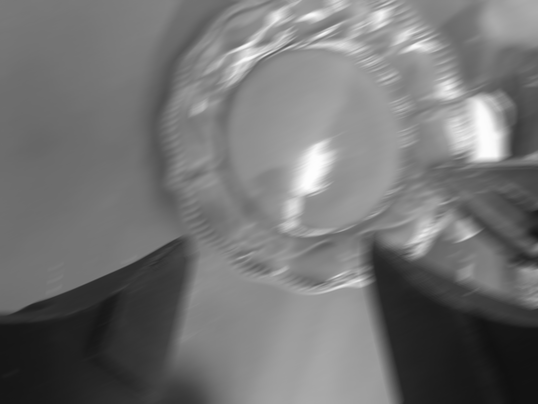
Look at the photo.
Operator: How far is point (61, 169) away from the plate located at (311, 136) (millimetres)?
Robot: around 159 mm
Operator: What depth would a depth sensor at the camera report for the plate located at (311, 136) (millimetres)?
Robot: around 234 mm
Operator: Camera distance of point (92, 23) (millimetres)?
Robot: around 207 mm
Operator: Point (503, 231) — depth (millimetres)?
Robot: around 206 mm
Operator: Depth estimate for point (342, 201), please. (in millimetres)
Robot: around 236 mm
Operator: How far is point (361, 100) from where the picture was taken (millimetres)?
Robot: around 234 mm
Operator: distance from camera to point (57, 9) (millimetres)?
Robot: around 197 mm
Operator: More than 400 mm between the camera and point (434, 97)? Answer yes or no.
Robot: no
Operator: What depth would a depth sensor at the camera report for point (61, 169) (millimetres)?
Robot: around 199 mm
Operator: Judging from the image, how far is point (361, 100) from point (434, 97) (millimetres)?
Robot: around 48 mm
